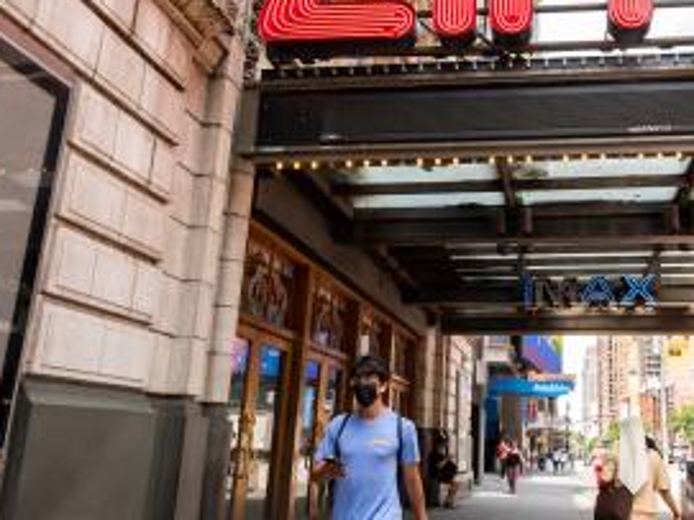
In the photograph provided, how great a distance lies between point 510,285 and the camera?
14453mm

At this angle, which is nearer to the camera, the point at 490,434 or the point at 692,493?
the point at 692,493

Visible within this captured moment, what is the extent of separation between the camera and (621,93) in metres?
6.29

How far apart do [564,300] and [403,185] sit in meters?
5.37

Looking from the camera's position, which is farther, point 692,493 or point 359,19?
point 692,493

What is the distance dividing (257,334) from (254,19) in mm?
3624

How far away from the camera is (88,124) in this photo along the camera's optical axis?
17.9 feet

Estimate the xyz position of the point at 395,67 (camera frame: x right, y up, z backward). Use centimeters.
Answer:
(55, 193, -707)

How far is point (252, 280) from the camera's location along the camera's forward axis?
8.69m

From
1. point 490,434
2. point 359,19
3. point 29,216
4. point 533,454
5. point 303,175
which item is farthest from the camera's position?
point 533,454

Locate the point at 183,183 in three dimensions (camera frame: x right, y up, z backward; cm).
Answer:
(-136, 67, -666)

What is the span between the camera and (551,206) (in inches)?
377

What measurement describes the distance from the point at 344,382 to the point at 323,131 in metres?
5.67

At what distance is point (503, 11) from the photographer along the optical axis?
21.8 feet

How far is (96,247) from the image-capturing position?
18.1ft

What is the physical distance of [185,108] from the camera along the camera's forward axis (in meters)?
6.74

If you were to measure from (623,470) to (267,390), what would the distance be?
15.4ft

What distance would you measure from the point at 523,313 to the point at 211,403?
1088 cm

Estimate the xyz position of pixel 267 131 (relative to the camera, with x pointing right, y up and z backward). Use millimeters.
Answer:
(-699, 1267, -7270)

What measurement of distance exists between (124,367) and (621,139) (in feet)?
15.4

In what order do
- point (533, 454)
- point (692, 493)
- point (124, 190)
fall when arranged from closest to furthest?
point (124, 190) < point (692, 493) < point (533, 454)

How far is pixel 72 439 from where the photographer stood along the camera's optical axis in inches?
200
